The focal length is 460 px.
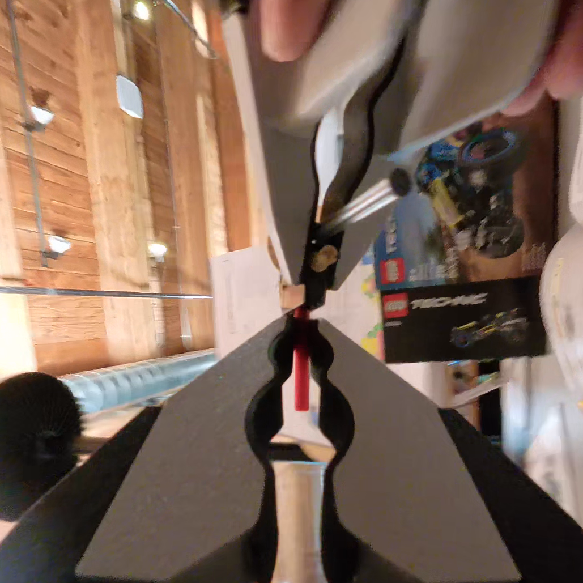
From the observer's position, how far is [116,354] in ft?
12.535

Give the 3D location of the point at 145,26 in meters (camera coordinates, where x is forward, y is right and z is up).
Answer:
(4.947, -1.404, 2.433)

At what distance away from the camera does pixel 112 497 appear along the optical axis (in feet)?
0.236

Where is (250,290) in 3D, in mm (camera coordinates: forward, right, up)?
(714, -63, -9)

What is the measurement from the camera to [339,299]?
58.0 centimetres

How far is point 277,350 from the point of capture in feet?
0.383

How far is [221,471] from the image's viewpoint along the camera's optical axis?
0.077m

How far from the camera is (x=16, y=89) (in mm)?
3371

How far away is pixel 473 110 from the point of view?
108 mm

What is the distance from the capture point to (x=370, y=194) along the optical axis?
104 mm

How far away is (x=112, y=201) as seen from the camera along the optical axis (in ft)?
12.672
